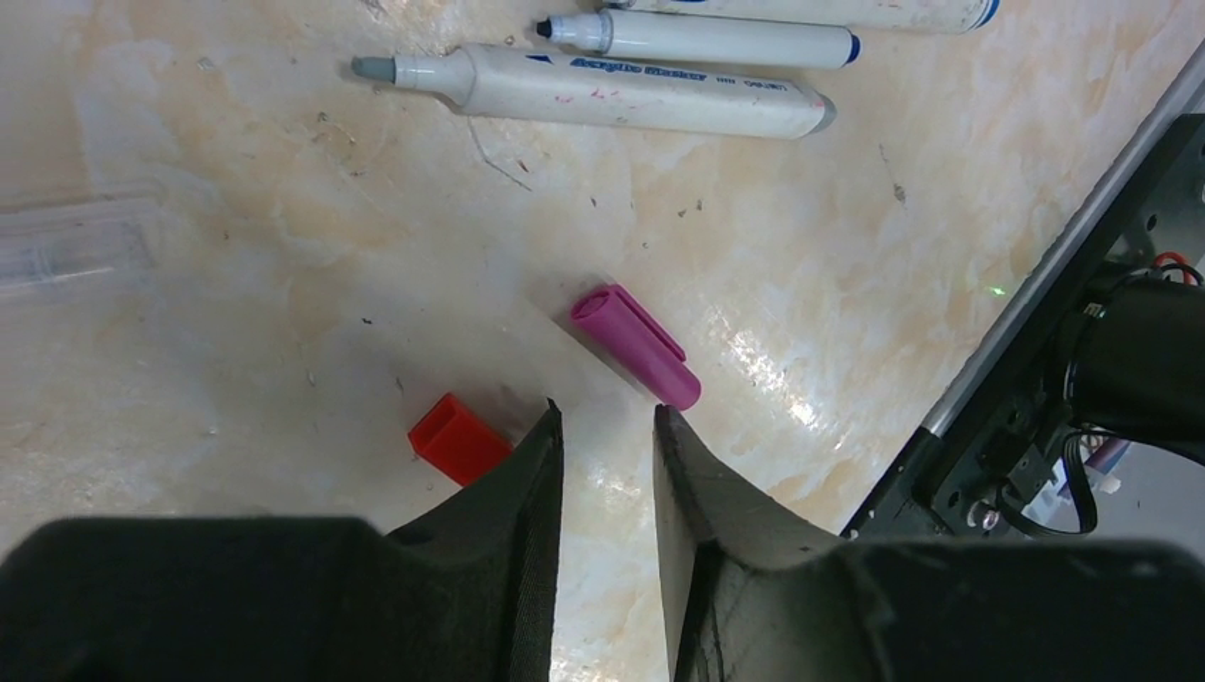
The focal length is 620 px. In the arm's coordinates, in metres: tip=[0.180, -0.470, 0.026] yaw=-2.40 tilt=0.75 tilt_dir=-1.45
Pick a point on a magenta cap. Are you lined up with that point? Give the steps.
Magenta cap: pixel (608, 316)
Going straight down, the gripper lands at: (593, 406)
Gap right in the picture ≈ -0.002 m
Gap up in the picture ≈ 0.026 m
Picture right, in the arm's axes = (cos(yaw), sin(yaw)) = (cos(-2.40), sin(-2.40)) = (-0.737, -0.675)
Picture up, in the arm's axes = (-sin(yaw), cos(yaw)) = (0.675, -0.737)
Move = gap right × picture right + gap up × picture up = -0.002 × (-0.737, -0.675) + 0.026 × (0.675, -0.737) = (0.019, -0.018) m
New position = tip + move = (0.180, -0.470) + (0.019, -0.018) = (0.199, -0.488) m
Distance to move = √(0.019² + (-0.018)²) = 0.026 m
Lined up (within 0.02 m)? 0.026 ≥ 0.02, so no
